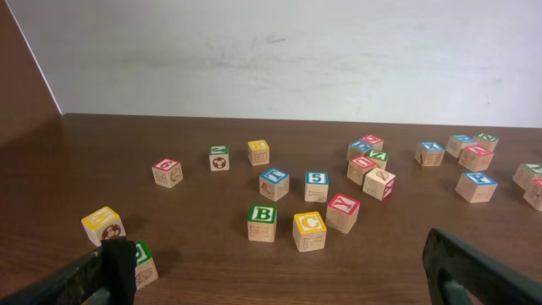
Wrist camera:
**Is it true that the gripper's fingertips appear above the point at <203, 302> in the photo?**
yes

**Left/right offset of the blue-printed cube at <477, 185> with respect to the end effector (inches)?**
right by 10.9

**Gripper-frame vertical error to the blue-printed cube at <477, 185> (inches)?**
down by 5.0

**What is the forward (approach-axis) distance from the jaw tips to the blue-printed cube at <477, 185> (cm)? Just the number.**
23.8

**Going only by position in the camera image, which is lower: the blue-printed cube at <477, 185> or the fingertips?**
the fingertips

